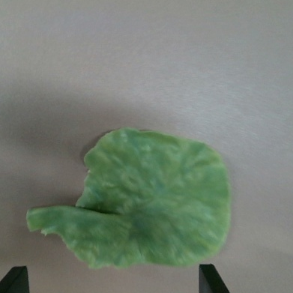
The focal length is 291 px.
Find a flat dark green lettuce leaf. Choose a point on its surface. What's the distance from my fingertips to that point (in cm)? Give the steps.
Where the fingertips would meet: at (114, 269), depth ≈ 16.4 cm
Flat dark green lettuce leaf: at (143, 202), depth ≈ 21.3 cm
Forward = object depth - fingertip depth = 21.3 - 16.4 = 4.9 cm
Right of the fingertips ≈ 1.8 cm
Down from the fingertips ≈ -3.2 cm
Total distance = sqrt(forward^2 + right^2 + down^2) = sqrt(4.9^2 + 1.8^2 + (-3.2)^2) = 6.1 cm
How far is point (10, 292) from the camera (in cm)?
12.7
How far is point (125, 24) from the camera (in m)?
0.195
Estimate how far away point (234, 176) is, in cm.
21.2
